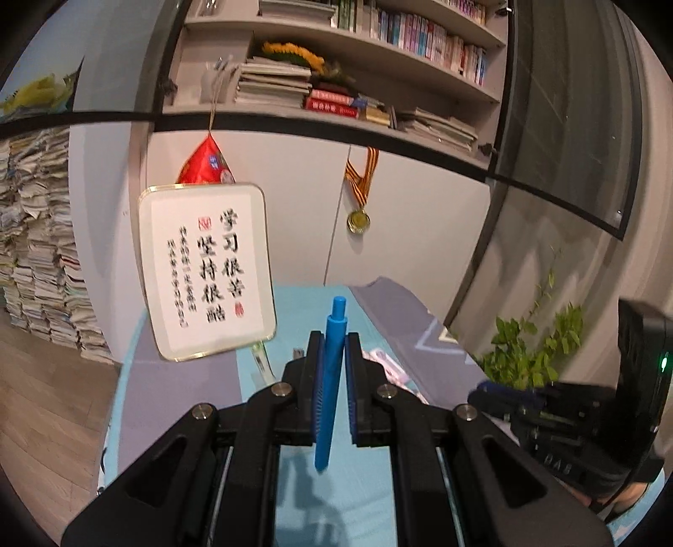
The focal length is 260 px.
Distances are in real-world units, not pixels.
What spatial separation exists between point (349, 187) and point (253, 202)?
34.0 centimetres

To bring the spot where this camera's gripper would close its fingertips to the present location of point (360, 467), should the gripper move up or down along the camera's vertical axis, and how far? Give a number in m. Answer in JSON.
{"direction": "down", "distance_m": 0.182}

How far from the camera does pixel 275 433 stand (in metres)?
0.063

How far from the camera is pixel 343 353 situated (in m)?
0.120

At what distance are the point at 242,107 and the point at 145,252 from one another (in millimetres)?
431

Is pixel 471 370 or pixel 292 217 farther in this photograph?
pixel 292 217

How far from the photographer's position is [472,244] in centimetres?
83.5

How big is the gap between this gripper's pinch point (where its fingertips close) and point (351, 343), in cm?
1.9

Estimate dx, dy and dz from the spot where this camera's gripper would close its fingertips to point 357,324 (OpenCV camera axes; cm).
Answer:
(3.6, 5.7, 33.7)

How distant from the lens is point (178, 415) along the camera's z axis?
9.12 inches

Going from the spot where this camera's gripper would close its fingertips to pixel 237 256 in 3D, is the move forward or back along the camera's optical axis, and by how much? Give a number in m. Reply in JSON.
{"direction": "forward", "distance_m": 0.217}

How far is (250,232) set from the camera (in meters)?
0.357

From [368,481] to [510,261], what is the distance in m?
0.852

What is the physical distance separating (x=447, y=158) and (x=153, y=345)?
0.854 m

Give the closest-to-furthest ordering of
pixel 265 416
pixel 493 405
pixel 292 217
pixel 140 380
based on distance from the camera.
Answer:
1. pixel 265 416
2. pixel 493 405
3. pixel 140 380
4. pixel 292 217

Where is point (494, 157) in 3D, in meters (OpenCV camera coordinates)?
(0.528, -0.397, 0.686)

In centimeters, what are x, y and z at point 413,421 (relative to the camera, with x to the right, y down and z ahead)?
(2.2, 4.2, 6.3)

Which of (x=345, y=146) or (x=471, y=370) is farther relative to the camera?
(x=345, y=146)

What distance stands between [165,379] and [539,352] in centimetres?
84.5

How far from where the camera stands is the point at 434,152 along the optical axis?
26.00 inches

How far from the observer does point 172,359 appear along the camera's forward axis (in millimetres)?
293

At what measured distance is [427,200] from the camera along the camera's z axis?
70.8 cm

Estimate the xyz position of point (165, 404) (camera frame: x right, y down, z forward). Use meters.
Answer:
(-0.213, 0.161, 0.236)

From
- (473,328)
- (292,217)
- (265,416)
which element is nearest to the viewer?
(265,416)

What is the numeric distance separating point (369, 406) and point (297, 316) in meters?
0.390

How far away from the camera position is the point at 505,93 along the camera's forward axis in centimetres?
56.9

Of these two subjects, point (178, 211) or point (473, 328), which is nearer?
point (178, 211)
